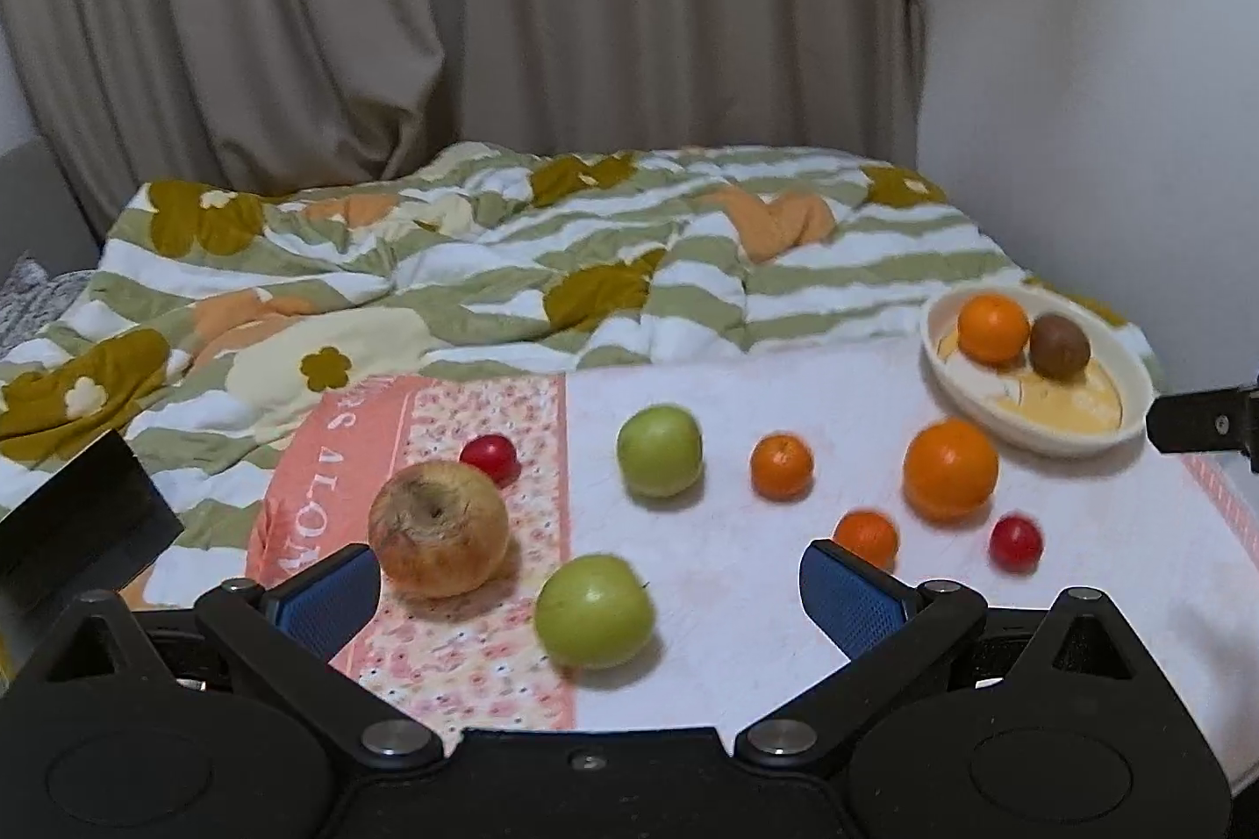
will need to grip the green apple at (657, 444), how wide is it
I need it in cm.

It measures about 5 centimetres.

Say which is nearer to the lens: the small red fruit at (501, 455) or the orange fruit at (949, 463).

Should be the orange fruit.

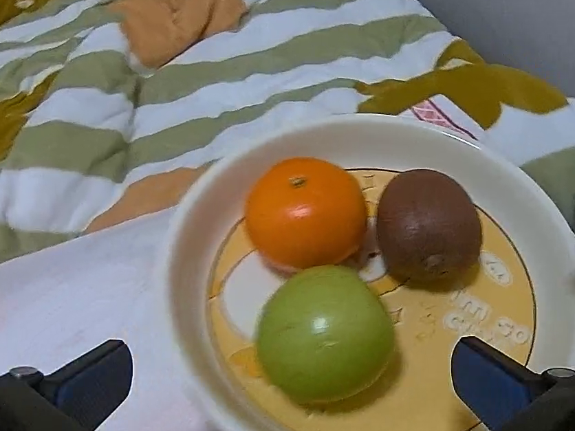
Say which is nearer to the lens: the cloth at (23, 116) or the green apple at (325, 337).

Should be the green apple.

